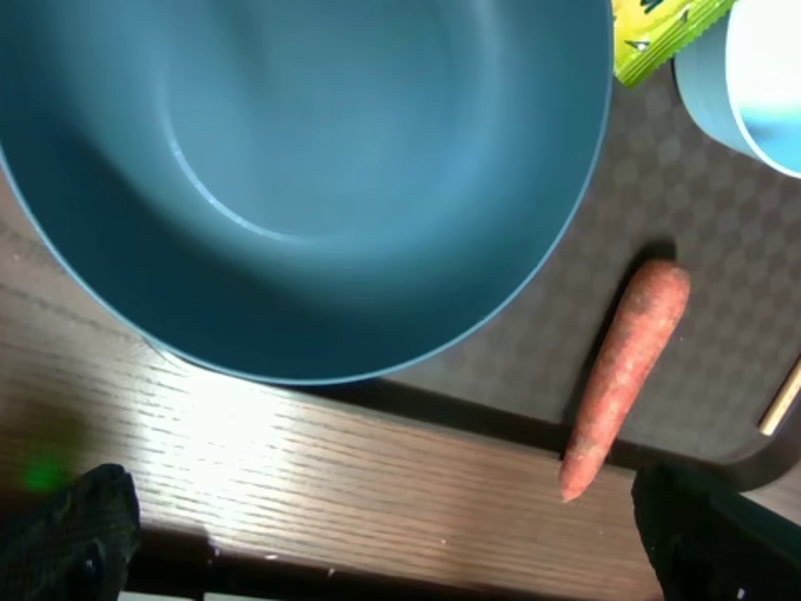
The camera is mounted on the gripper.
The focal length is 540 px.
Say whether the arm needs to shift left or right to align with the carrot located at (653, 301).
From what I can see, right.

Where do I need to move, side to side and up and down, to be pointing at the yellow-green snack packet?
4.2in right and 3.0in up in the gripper's own frame.

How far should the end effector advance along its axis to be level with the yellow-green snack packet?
6.2in more.

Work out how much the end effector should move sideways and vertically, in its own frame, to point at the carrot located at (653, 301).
The in-plane displacement from the gripper axis to the carrot located at (653, 301) amounts to 5.2in right and 1.7in down.

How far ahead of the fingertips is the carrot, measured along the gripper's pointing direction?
I'd say 6.4in.

